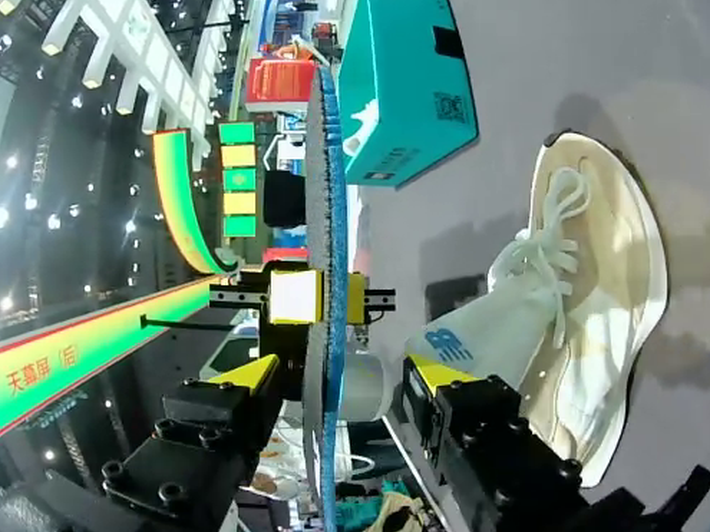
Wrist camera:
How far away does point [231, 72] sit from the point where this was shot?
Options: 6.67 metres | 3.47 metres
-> 6.67 metres
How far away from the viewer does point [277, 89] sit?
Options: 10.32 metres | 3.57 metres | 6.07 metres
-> 6.07 metres
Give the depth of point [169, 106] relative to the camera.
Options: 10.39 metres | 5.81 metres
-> 5.81 metres
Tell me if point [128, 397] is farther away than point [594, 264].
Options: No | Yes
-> Yes
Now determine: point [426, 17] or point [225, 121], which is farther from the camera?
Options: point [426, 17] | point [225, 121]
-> point [225, 121]
